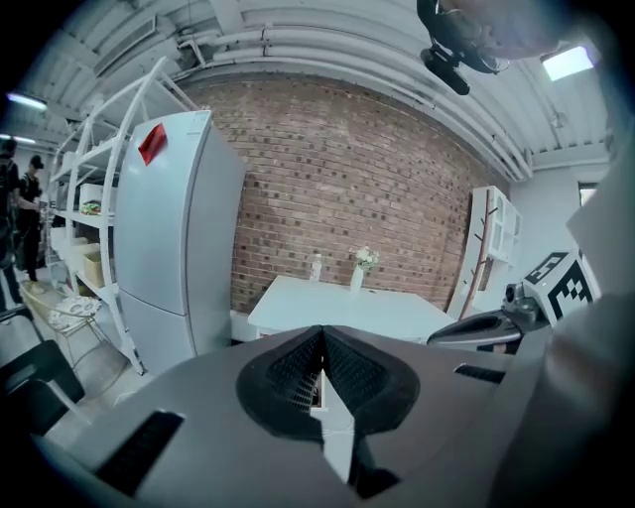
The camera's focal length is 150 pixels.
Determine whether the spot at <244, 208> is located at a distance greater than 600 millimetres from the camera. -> Yes
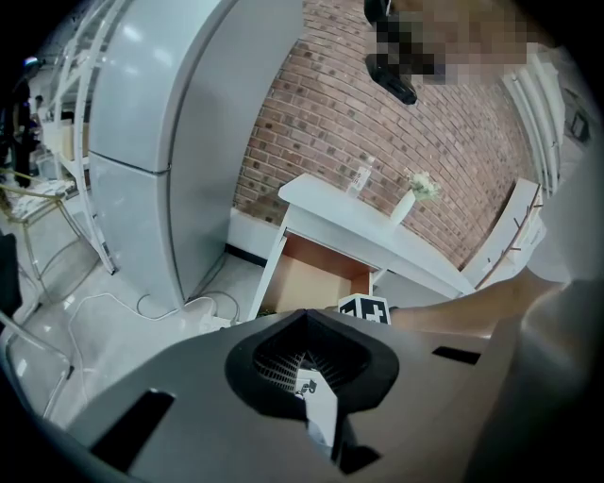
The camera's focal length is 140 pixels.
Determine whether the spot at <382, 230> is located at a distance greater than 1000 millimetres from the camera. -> No
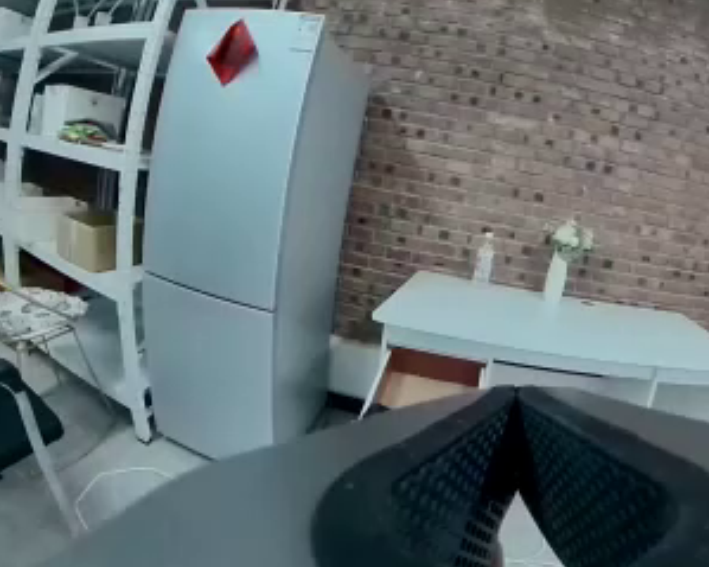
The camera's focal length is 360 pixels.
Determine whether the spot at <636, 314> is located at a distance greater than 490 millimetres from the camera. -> Yes
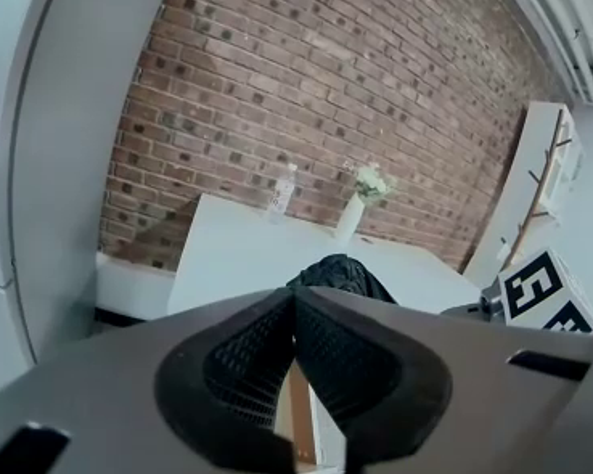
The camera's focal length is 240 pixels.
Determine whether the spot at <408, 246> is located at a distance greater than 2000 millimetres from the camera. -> No
